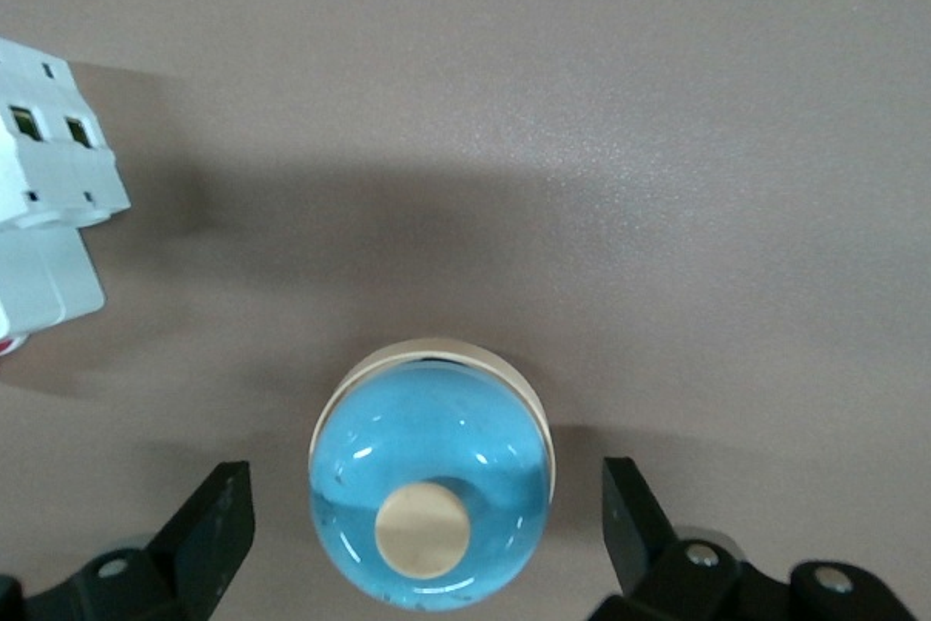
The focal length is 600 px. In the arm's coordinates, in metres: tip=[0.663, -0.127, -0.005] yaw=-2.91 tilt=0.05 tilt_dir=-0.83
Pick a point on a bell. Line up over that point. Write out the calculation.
Bell: at (432, 496)
Where the gripper would land: (426, 470)
Error right in the picture ≈ 0.005 m
Error up in the picture ≈ 0.011 m (as if seen from straight overhead; perspective puts the point's pixel below the landing spot)
Picture right, in the arm's axes = (cos(yaw), sin(yaw)) = (cos(-2.91), sin(-2.91)) = (-0.973, -0.230)
Picture up, in the arm's axes = (-sin(yaw), cos(yaw)) = (0.230, -0.973)
Move = error right · picture right + error up · picture up = 0.005 · (-0.973, -0.230) + 0.011 · (0.230, -0.973) = (-0.002, -0.012) m
Goal = tip + move = (0.663, -0.127) + (-0.002, -0.012) = (0.661, -0.139) m
Distance to move = √((-0.002)² + (-0.012)²) = 0.012 m
Lined up before the move (within 0.02 m)? 0.012 < 0.02, so yes
